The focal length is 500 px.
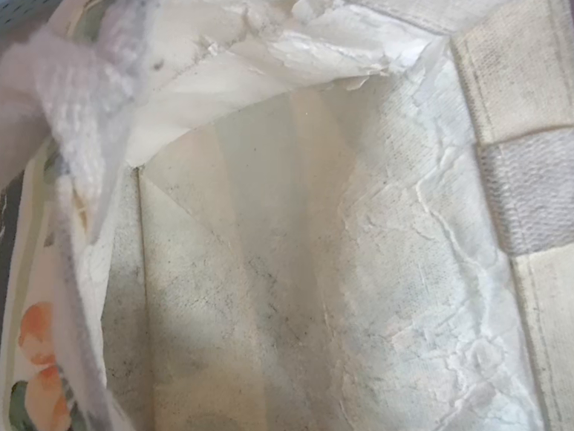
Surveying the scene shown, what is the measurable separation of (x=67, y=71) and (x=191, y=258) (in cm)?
21.7

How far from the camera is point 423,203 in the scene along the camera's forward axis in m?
0.212

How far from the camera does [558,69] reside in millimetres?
188

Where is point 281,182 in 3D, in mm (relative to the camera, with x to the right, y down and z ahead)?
(-5, -15, 245)

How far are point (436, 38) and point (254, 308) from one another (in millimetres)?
154

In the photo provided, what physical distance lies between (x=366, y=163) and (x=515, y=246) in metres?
0.057

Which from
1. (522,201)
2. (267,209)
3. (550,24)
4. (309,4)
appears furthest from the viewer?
(267,209)

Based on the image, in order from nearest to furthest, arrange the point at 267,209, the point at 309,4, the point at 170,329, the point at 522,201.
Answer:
the point at 309,4, the point at 522,201, the point at 267,209, the point at 170,329

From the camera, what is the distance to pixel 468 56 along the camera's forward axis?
18.3 cm

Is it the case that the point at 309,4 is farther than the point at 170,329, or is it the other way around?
the point at 170,329

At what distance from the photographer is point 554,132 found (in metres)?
0.198

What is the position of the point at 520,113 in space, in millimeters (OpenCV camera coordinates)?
(71, -32, 194)

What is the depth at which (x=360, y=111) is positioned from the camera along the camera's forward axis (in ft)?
0.674

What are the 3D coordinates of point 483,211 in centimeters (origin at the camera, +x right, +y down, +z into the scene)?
(6.5, -0.2, 20.9)

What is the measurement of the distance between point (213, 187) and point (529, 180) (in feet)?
0.430

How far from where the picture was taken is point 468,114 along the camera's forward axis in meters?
0.194

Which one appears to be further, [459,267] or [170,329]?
[170,329]

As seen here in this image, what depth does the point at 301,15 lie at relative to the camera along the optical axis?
0.151 m

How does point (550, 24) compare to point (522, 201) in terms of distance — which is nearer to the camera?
point (550, 24)

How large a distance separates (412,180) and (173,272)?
0.141 meters

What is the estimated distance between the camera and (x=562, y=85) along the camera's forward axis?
7.53 inches

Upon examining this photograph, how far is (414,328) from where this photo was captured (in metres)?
0.233

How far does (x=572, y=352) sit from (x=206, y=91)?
6.52 inches
